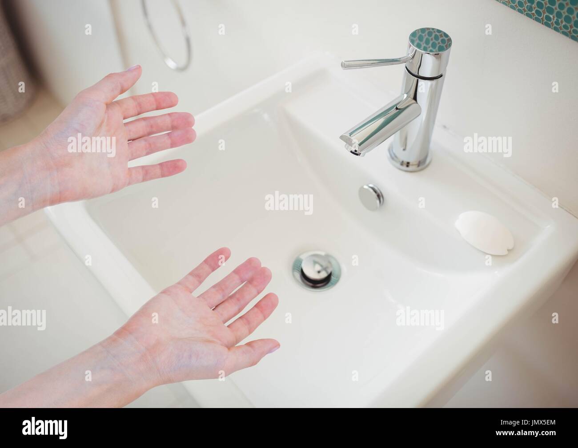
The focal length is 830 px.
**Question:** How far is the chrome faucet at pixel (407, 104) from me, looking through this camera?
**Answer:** ~0.962 m

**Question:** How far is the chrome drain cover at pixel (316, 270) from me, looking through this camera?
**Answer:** ~1.070 m

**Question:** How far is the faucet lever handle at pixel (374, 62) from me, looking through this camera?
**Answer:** ~0.926 m

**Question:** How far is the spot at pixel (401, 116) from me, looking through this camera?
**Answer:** ~0.959 m

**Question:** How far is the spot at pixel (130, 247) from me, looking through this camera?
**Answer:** ~1.034 m

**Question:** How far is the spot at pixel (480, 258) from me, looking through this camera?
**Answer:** ~0.973 m

